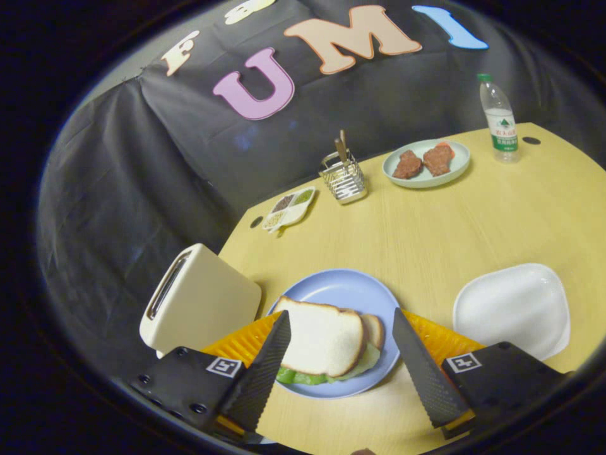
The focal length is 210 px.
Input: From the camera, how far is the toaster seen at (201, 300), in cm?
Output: It's 26.4 cm away.
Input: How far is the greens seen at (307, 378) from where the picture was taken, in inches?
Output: Estimated at 7.2 in.
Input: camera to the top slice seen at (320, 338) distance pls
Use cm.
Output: It's roughly 20.4 cm from the lens.
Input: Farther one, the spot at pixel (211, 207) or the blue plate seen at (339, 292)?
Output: That's the spot at pixel (211, 207).
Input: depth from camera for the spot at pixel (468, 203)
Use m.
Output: 0.261 m, roughly.
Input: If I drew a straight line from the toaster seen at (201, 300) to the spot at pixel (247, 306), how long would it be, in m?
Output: I'd say 0.091 m.
